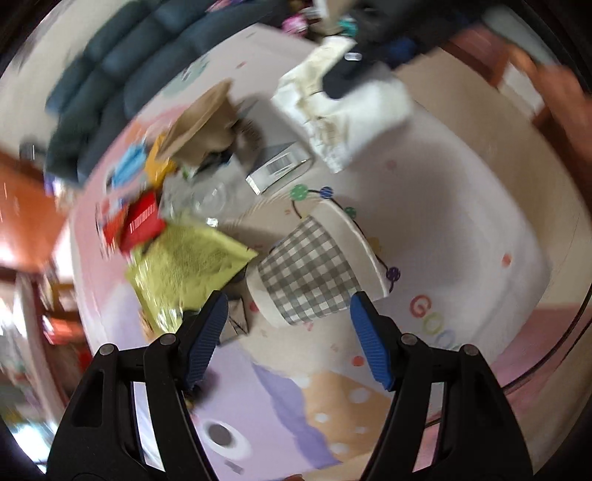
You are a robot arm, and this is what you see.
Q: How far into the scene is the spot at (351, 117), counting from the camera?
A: 142 millimetres or so.
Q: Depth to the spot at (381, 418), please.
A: That's 147 millimetres.
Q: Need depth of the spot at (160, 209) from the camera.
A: The spot at (160, 209) sits about 235 millimetres away.
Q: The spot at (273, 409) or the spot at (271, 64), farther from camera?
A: It would be the spot at (271, 64).
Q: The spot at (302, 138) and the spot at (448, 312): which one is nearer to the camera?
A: It's the spot at (448, 312).
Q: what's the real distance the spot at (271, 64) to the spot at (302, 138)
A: It comes to 179 millimetres.
